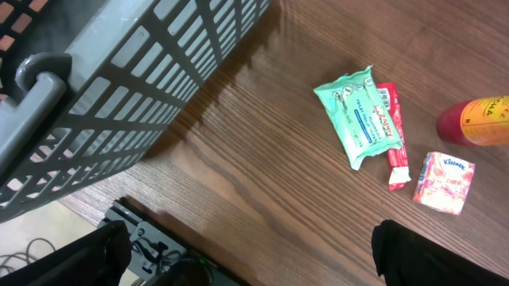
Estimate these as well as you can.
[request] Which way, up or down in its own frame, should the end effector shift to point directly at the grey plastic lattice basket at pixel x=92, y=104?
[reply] up
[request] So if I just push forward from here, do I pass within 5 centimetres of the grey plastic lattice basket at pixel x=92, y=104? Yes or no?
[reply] No.
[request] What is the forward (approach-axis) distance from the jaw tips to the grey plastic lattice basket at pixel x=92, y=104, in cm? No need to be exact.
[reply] 7
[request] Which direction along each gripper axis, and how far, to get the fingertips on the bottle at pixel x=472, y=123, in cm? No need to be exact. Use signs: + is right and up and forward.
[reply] [26, -4, 22]
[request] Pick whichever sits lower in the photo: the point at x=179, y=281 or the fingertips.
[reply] The point at x=179, y=281.
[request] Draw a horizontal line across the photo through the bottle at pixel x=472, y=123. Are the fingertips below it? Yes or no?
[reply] Yes.
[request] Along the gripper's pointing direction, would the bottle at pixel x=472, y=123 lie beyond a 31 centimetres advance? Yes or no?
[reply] No.
